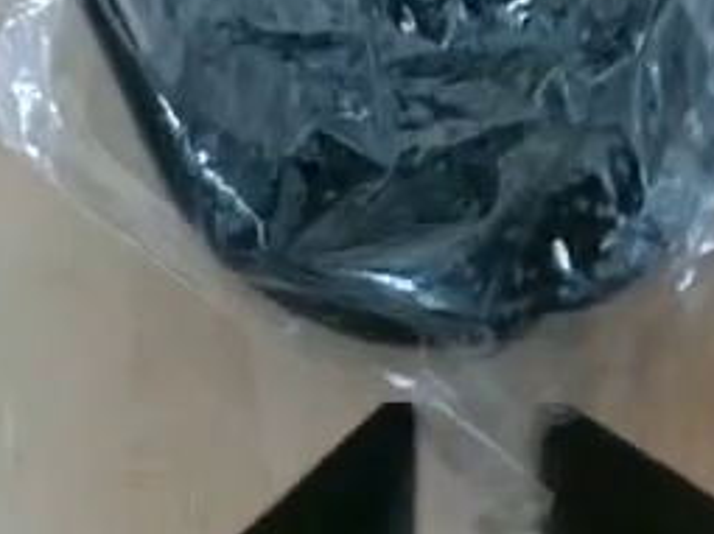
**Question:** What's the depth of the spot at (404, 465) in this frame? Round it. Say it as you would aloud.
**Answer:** nine centimetres

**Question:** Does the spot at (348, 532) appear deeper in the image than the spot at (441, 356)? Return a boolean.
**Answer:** false

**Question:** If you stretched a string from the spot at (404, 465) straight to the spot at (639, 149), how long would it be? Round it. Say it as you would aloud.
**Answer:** four centimetres

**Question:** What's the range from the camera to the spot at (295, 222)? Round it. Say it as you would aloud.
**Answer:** ten centimetres

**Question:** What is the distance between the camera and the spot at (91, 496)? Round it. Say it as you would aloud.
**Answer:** twelve centimetres

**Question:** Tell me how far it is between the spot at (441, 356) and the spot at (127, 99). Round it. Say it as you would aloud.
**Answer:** five centimetres

